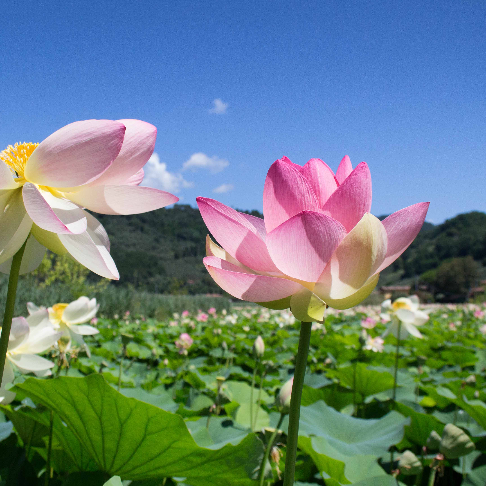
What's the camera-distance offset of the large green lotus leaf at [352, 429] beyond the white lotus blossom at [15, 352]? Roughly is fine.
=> 58 cm
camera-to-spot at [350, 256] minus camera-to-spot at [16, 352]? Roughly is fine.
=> -34 cm
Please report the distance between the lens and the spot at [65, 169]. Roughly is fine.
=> 53 cm
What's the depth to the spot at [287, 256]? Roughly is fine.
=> 48 cm
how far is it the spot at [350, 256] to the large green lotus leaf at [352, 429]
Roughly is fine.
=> 109 cm
